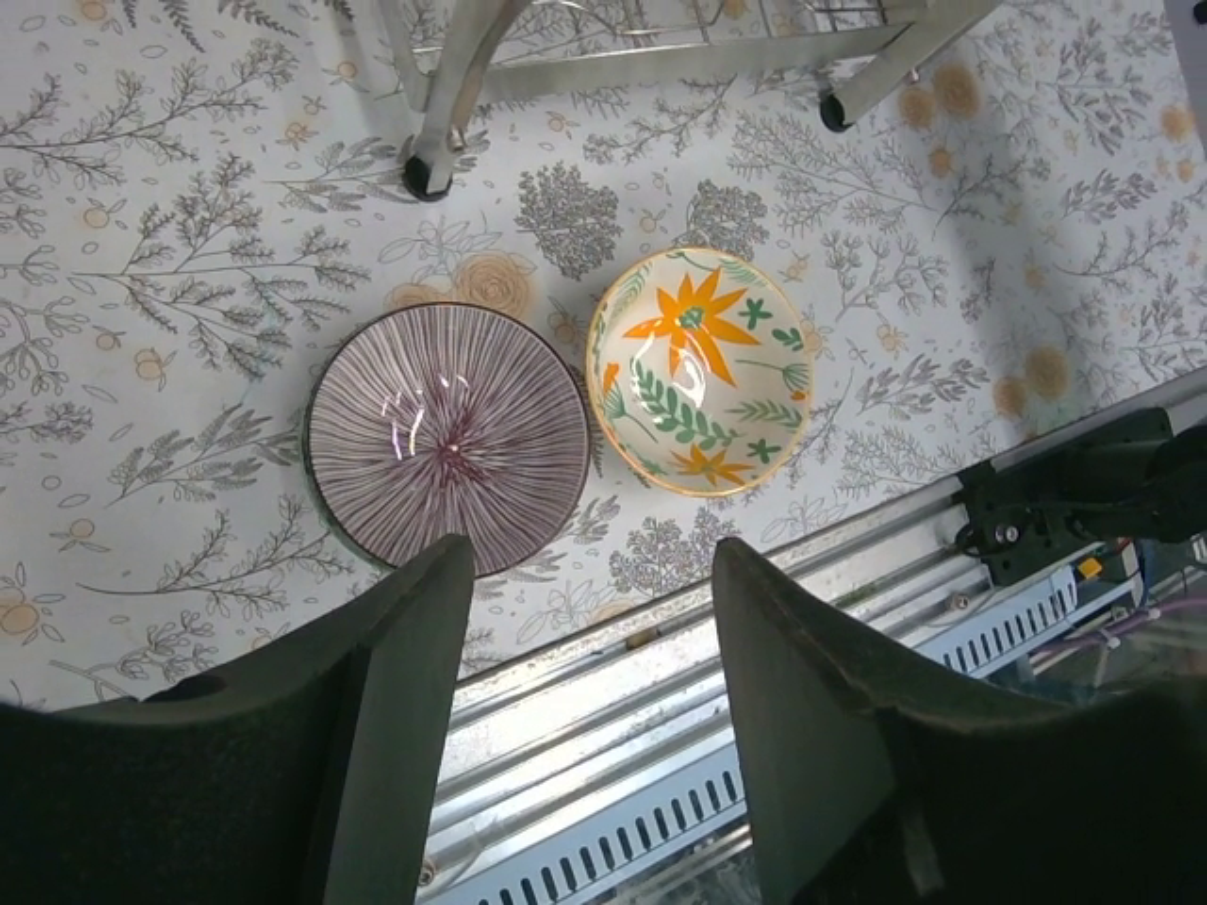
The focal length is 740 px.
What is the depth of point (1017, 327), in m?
0.50
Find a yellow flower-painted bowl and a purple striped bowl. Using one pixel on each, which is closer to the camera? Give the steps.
Yellow flower-painted bowl: pixel (698, 357), depth ≈ 40.3 cm
Purple striped bowl: pixel (446, 419), depth ≈ 34.0 cm
Compare the depths: 34.0 < 40.3
Closer: purple striped bowl
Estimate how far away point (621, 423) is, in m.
0.38
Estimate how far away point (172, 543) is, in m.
0.32
